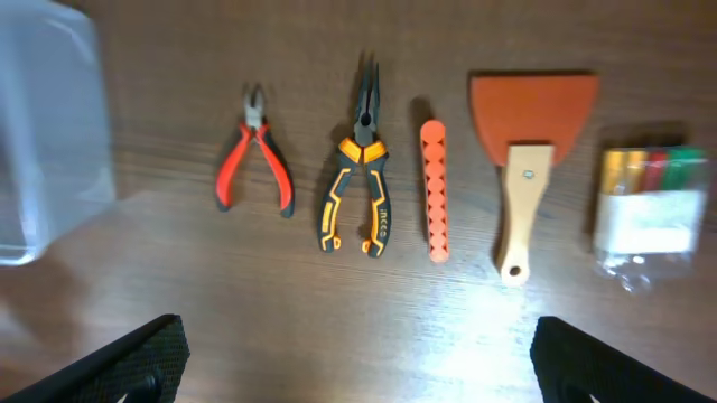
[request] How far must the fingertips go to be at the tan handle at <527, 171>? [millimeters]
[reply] The gap is 252 millimeters.
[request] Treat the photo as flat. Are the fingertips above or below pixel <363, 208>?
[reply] The fingertips appear below pixel <363, 208> in the photo.
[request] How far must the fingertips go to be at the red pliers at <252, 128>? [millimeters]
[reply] The gap is 244 millimeters.
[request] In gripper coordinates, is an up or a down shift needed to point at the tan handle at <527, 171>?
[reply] The gripper should go down.
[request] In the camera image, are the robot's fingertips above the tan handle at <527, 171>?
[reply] No.
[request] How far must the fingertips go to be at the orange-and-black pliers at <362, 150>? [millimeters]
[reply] The gap is 216 millimeters.
